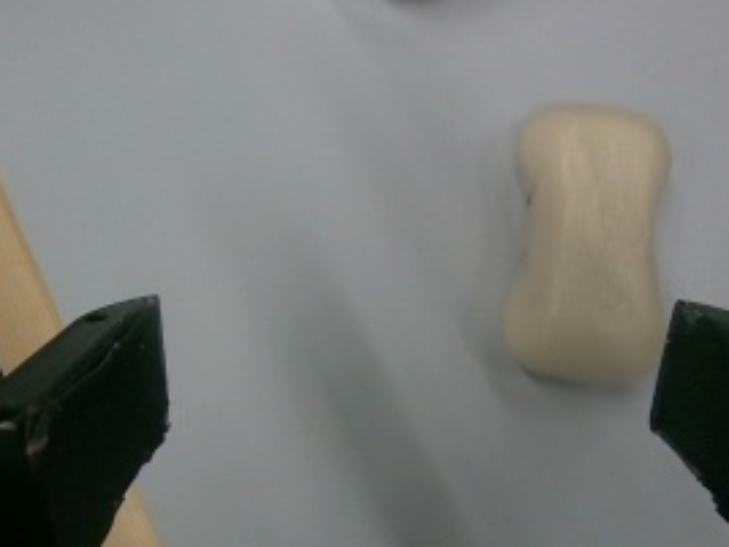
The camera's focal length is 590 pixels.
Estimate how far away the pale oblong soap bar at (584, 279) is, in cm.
19.1
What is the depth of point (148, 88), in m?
0.225
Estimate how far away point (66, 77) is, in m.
0.226
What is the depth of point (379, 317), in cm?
20.7
